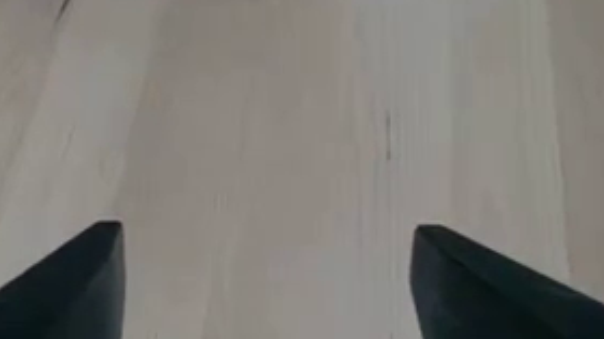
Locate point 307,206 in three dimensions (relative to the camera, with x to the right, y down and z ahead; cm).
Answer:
(0.1, 1.5, 30.1)

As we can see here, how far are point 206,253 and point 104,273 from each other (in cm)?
19.7

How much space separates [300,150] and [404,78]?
2.50 inches

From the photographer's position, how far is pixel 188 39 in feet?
1.102

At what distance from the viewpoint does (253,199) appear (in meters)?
0.300

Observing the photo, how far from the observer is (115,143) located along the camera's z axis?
30.5 centimetres

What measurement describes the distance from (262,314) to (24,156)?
125 millimetres

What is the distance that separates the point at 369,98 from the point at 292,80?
3.6 centimetres

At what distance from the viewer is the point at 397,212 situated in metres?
0.304

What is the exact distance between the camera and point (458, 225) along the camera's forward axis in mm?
304

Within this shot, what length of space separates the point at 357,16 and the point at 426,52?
0.038 meters

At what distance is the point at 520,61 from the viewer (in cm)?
34.9

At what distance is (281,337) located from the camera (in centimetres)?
27.3

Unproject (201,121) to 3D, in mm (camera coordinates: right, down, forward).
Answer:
(-46, -22, 315)

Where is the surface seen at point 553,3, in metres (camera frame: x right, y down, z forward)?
(0.123, -0.083, 0.369)

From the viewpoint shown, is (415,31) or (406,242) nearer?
(406,242)

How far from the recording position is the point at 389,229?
0.300m

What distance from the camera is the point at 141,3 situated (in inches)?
13.54

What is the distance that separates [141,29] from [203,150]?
0.076 meters

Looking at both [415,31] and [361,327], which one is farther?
[415,31]

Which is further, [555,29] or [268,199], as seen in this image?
[555,29]
